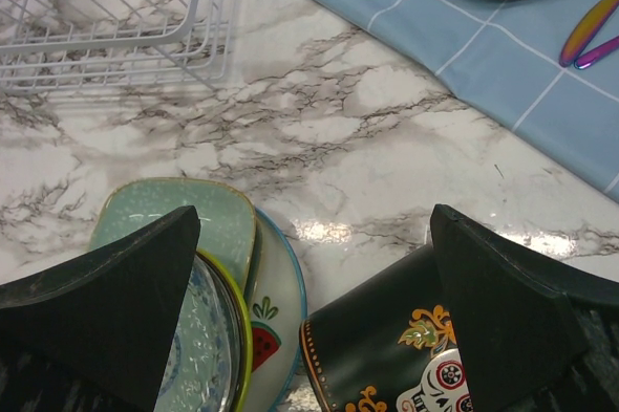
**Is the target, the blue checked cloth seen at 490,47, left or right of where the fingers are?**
right

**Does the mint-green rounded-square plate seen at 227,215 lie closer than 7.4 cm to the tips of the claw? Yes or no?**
no

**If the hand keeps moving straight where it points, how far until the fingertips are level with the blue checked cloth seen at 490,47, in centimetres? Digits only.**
23.6

